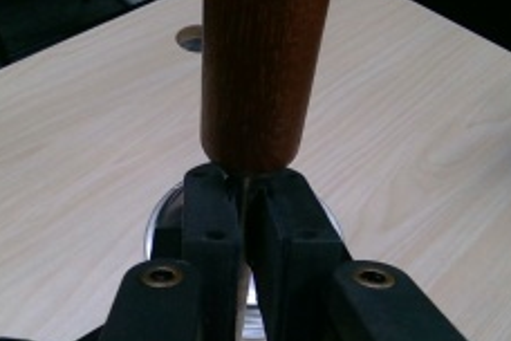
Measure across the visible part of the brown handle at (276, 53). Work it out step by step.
True size: about 1.9 cm
Edges: (205, 52), (317, 55)
Size in the image = sqrt((317 - 205)^2 + (55 - 52)^2) = 112 px
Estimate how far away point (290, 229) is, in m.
0.085
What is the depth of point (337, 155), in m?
0.422
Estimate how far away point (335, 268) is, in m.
0.080
